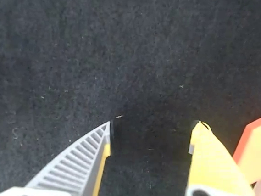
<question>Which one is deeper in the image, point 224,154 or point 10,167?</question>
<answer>Comparing point 10,167 with point 224,154, the object at greater depth is point 10,167.</answer>
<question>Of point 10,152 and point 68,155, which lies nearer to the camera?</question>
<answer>Of point 10,152 and point 68,155, the shallower in depth is point 68,155.</answer>
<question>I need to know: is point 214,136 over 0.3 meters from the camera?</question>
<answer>No.</answer>
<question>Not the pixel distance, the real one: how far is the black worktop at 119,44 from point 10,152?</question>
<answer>Measured in 3D, the distance from the black worktop at 119,44 to point 10,152 is 0.091 meters.</answer>
